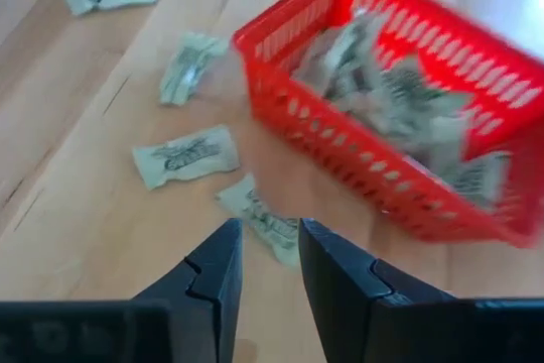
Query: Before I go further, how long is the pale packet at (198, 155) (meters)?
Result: about 0.053m
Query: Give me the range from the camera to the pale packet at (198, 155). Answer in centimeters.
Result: about 17.6cm
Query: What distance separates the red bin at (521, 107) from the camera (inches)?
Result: about 7.2in
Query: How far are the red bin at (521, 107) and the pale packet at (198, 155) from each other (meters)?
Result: about 0.181m
